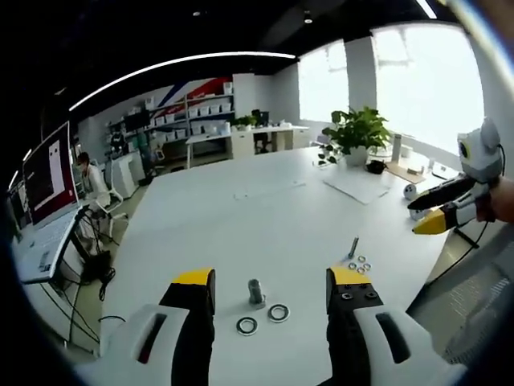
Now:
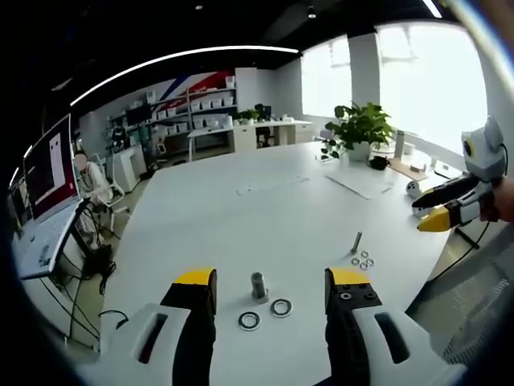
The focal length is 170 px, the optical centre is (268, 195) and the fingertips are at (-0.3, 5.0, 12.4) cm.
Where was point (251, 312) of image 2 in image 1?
[248, 318]
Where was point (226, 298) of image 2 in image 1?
[224, 303]
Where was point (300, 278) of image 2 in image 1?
[297, 284]
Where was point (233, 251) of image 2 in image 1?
[230, 257]
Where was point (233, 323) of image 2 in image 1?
[231, 328]
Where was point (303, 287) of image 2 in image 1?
[301, 292]
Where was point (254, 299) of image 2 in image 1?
[252, 305]
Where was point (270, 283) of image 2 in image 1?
[266, 289]
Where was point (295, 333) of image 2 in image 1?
[293, 337]
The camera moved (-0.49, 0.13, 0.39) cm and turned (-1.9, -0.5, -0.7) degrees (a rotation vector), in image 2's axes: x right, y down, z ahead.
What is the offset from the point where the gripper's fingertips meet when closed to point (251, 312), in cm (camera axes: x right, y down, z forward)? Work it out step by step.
Same point in image 1: (248, 318)
Lens distortion: too large to triangulate
Depth by eye: about 23.5 cm
Right of the camera: about -2.9 cm
Down from the camera: about 19.8 cm
Offset = (right, down, depth) - fingertips = (-2.9, 19.8, 23.5) - (-0.3, 5.0, 12.4) = (-2.6, 14.8, 11.1) cm
Is that point where the fingertips would close? no
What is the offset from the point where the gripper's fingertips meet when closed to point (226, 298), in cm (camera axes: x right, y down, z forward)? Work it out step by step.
Same point in image 1: (224, 303)
Lens distortion: too large to triangulate
Depth by eye: about 26.0 cm
Right of the camera: about -7.6 cm
Down from the camera: about 18.7 cm
Offset = (right, down, depth) - fingertips = (-7.6, 18.7, 26.0) - (-0.3, 5.0, 12.4) = (-7.3, 13.7, 13.6) cm
Is that point where the fingertips would close? no
